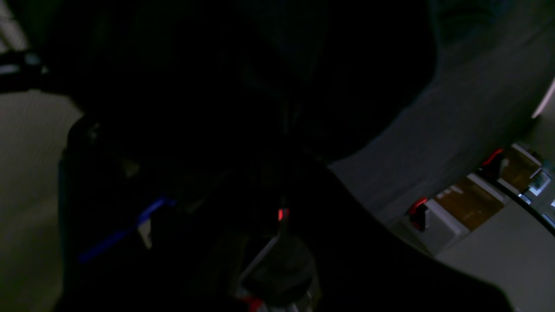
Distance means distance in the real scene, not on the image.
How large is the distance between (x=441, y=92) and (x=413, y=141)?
0.073m

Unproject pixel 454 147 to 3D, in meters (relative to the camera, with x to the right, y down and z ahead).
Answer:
(0.302, -0.015, 0.405)

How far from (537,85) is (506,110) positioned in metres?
0.064

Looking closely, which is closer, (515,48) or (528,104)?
(515,48)

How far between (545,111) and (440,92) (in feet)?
2.007

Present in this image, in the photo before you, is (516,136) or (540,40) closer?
(540,40)

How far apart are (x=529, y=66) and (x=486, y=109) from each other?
0.223 ft

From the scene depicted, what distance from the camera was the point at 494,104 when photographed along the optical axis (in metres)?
0.352

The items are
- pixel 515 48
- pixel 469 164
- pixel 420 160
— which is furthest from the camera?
pixel 469 164

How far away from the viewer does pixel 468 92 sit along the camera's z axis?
268 mm

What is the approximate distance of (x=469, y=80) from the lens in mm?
246

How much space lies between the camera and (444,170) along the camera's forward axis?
471mm

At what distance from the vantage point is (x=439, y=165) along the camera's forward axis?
1.420ft

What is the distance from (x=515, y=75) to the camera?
12.00 inches

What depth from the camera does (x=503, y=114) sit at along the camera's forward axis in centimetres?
41.7

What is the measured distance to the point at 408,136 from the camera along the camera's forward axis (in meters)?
0.274

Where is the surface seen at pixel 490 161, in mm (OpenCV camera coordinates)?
(559, 13, 621)

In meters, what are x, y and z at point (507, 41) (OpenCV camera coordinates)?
(0.220, -0.110, 0.224)

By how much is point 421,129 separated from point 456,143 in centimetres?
17.2

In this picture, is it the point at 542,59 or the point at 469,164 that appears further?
the point at 469,164

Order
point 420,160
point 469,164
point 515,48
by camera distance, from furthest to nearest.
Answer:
point 469,164 > point 420,160 > point 515,48

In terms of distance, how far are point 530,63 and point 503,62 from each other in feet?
0.329

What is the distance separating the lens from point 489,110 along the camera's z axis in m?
0.358
